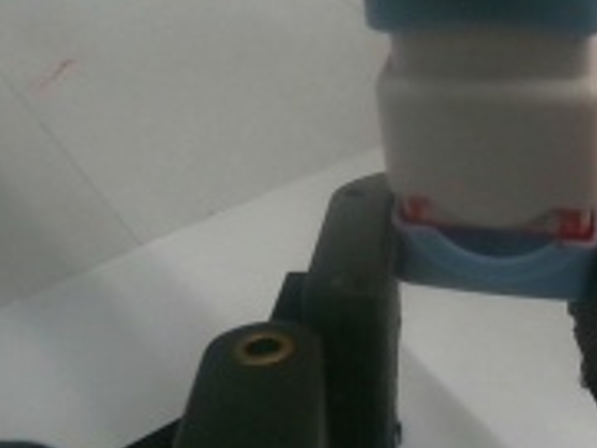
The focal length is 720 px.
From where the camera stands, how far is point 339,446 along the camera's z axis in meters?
0.075

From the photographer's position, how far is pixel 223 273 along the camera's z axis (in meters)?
0.147

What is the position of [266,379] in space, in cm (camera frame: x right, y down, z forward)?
(-0.2, 1.3, 6.5)

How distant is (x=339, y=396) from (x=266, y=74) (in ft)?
0.416

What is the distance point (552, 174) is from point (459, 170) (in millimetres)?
10

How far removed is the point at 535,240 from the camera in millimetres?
83

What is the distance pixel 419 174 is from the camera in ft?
0.269

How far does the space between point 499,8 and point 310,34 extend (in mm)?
135

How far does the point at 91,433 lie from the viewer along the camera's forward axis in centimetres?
12.6

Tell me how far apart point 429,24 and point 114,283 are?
3.65 inches

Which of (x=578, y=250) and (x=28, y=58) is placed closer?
(x=578, y=250)

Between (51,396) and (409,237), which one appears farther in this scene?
(51,396)

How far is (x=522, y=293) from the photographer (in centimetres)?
8.6

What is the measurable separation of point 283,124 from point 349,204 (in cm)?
8.6

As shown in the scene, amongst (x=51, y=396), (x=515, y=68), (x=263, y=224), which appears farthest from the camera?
(x=263, y=224)

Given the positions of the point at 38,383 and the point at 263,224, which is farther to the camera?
the point at 263,224

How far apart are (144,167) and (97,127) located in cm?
1.7

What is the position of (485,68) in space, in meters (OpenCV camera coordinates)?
(0.020, -0.016, 0.073)

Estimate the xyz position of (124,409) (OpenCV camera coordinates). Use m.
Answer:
(-0.028, 0.031, 0.129)

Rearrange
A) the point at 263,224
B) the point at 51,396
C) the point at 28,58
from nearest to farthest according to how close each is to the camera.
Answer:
the point at 51,396 → the point at 263,224 → the point at 28,58

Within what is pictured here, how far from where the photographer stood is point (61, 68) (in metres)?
0.185

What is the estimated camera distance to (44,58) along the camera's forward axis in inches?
7.37

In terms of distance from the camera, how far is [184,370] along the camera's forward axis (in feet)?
0.439
